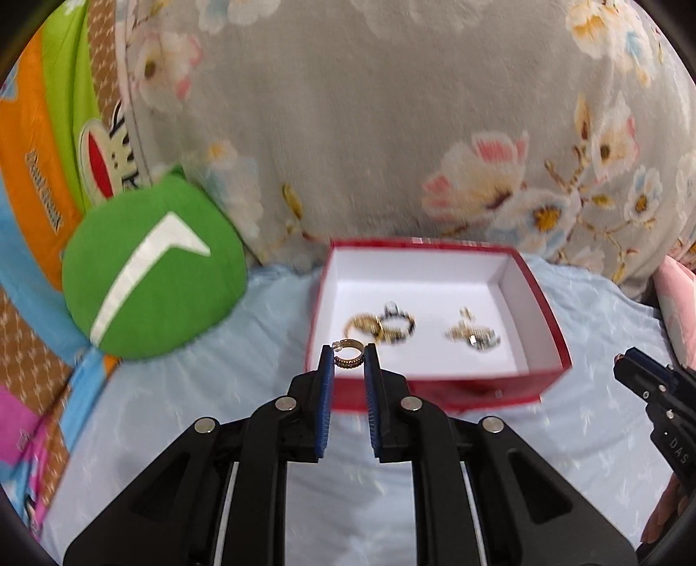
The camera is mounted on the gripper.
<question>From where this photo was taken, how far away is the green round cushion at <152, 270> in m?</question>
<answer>0.338</answer>
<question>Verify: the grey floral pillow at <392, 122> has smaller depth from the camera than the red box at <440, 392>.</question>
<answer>No.</answer>
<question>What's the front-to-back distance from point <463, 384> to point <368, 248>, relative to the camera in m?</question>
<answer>0.192</answer>
